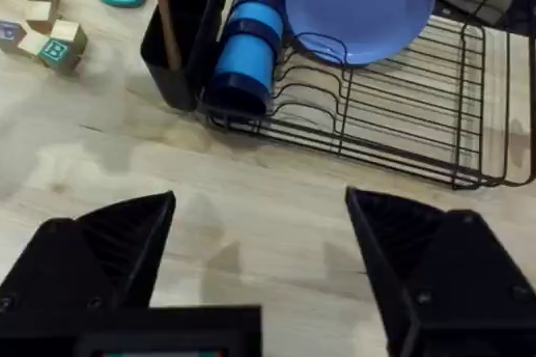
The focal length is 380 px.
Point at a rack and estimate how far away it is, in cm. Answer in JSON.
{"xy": [413, 113], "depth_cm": 53.8}
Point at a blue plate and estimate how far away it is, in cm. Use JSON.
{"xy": [367, 15], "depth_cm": 49.0}
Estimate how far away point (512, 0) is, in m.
1.606
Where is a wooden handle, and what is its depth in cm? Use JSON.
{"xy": [173, 60], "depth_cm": 42.3}
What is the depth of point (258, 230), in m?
0.465
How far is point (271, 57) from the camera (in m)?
0.465
